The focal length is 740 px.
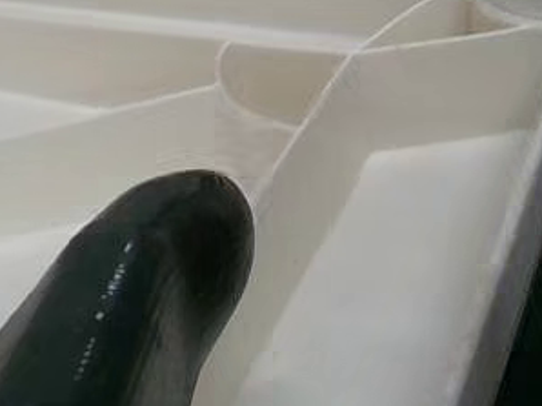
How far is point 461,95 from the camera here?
0.175 meters

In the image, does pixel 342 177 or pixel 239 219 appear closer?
pixel 239 219

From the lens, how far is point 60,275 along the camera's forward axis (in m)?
0.072

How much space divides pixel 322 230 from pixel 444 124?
0.041m

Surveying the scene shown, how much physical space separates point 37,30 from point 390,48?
0.463ft

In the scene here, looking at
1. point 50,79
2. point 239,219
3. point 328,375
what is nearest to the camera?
point 239,219

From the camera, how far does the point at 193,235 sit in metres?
0.085

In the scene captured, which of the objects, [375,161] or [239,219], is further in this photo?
[375,161]

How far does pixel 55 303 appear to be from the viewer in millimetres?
68

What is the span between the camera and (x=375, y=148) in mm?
181

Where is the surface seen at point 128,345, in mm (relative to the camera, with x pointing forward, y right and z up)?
(65, -12, -12)

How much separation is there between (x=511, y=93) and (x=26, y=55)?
173 mm

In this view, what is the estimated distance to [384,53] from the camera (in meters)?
0.173

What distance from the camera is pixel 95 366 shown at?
0.062 metres

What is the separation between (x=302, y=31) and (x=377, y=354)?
120 millimetres

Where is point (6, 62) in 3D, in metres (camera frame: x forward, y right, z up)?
(0.272, -0.094, 0.050)

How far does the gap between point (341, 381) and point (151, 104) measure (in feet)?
0.304

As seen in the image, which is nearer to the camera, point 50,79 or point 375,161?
point 375,161

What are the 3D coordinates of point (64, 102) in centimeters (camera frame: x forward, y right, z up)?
(25.9, -6.9, 3.4)

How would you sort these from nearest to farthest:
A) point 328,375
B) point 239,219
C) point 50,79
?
point 239,219 → point 328,375 → point 50,79

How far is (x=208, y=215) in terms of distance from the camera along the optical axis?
91mm

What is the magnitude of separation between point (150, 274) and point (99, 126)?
132mm

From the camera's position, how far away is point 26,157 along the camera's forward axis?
0.651 feet
